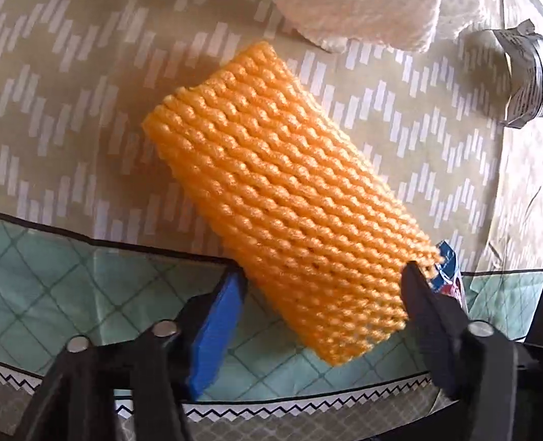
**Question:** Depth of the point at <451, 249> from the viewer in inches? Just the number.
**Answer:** 6.8

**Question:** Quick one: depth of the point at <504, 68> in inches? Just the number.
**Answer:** 6.6

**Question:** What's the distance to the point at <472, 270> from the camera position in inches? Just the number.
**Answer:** 7.5

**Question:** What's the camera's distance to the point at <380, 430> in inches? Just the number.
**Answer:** 7.8

